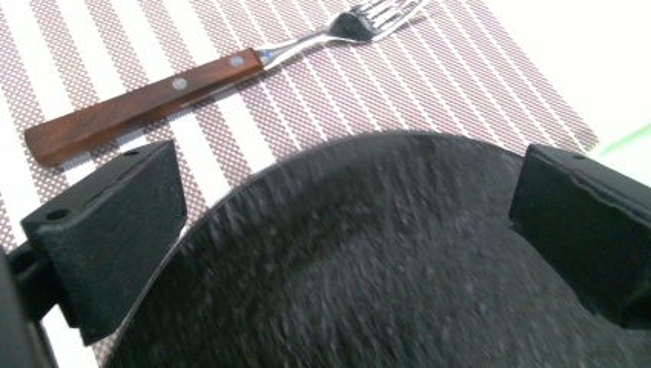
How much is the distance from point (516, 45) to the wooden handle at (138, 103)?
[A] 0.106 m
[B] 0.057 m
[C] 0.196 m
[C]
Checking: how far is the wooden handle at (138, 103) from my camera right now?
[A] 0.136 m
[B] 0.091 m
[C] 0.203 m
[A]
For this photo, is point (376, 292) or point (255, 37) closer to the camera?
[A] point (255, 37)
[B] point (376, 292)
[B]
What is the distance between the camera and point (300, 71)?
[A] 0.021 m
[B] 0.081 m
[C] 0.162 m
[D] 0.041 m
[C]
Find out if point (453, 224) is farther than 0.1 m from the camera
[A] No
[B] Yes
[B]
